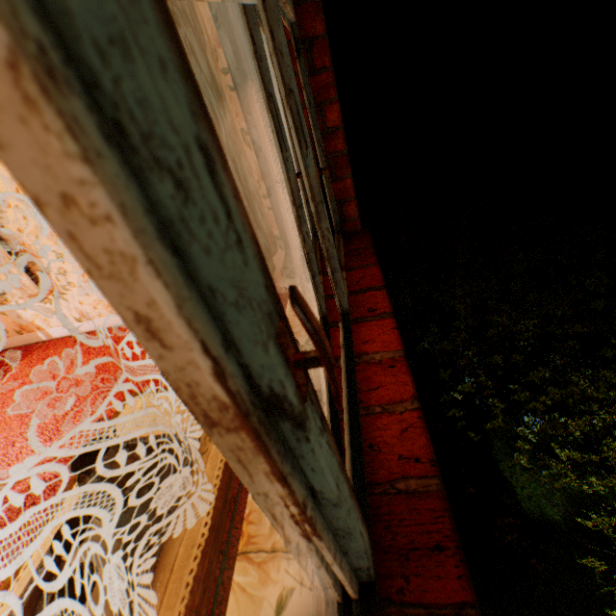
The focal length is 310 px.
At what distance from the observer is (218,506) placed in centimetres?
89

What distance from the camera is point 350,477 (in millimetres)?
736

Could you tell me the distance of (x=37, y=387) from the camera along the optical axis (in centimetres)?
277

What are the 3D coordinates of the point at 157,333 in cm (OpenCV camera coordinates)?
(-10, 2, 21)

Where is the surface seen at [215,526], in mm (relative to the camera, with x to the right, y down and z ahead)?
(-256, 601, 849)

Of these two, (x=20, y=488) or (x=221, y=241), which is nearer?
(x=221, y=241)

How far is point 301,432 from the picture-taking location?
0.32 metres

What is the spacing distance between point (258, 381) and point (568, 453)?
648 cm

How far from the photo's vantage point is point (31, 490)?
6.07 ft

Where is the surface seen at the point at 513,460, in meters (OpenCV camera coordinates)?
(3.27, 2.43, 4.90)

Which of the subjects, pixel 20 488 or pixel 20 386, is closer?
pixel 20 488

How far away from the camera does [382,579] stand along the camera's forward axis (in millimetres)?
621

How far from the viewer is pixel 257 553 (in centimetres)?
72

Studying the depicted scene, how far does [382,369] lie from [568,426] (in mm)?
5928

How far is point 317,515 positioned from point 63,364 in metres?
3.50

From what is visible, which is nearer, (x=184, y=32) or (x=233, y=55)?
(x=184, y=32)

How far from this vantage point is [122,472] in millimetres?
922

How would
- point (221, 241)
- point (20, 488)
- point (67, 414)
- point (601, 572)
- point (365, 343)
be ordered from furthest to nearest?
point (601, 572)
point (67, 414)
point (20, 488)
point (365, 343)
point (221, 241)

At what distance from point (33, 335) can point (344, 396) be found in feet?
13.3

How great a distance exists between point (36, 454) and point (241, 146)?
7.85ft

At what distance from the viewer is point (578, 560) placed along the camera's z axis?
386 cm

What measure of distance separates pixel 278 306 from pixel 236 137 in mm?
1515

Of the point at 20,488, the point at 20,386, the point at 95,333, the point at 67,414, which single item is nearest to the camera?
the point at 20,488
